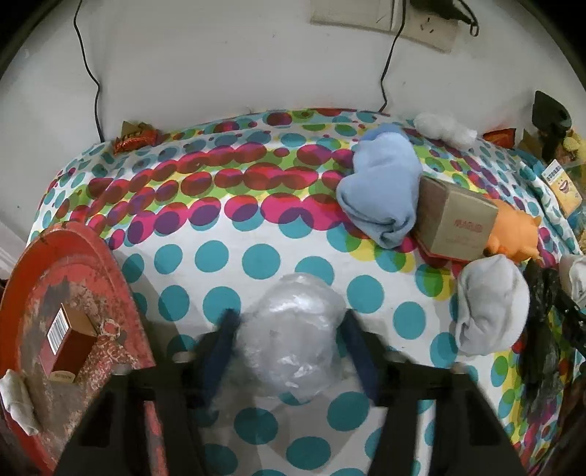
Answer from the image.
Query: how far away is the spotted tablecloth at (233, 257) from the camera in this shot
Result: ~0.145 m.
Query: Work out how far the cardboard box at (453, 223) is from the camera's viewpoint.
Result: ~0.102 m.
Query: What's the distance to the blue cloth at (384, 189) from the camera position?
Result: ~0.120 m.
Query: Not the pixel distance, the real one: how far is the spotted tablecloth at (233, 257) from the cardboard box at (453, 223)?
Result: ~0.138 m.
Query: Please compute the straight-line distance between the spot at (225, 360) and the spot at (112, 338).
Result: ~0.100 m.
